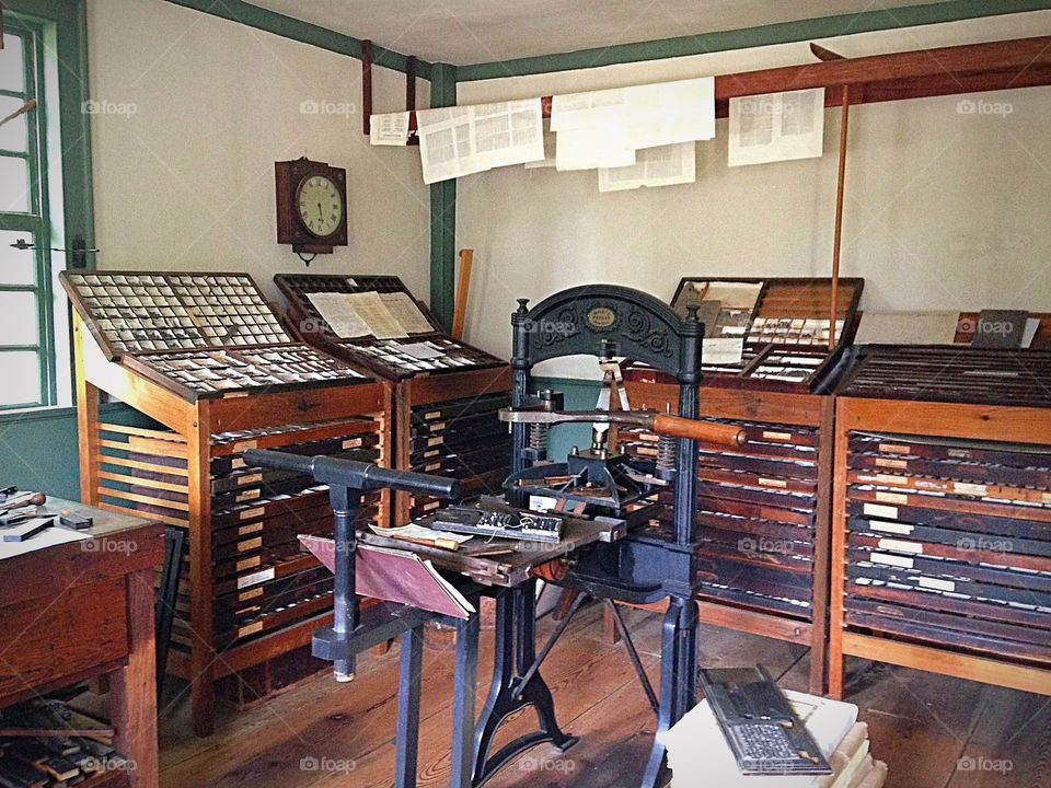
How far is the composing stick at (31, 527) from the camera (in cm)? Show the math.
Edge pixels: (3, 541), (54, 519)
Actual size ~ 14.4 cm
Apparent size = sqrt((54 - 3)**2 + (541 - 519)**2) = 56 px
Focal length ~ 980 px
Distance from the camera = focal length * actual size / apparent size = 980 * 14.4 / 56 = 252.0 cm
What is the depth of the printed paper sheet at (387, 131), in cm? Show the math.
Edge pixels: (369, 128), (409, 128)
Actual size ~ 19.4 cm
Apparent size = 409 - 369 = 40 px
Distance from the camera = focal length * actual size / apparent size = 980 * 19.4 / 40 = 475.3 cm
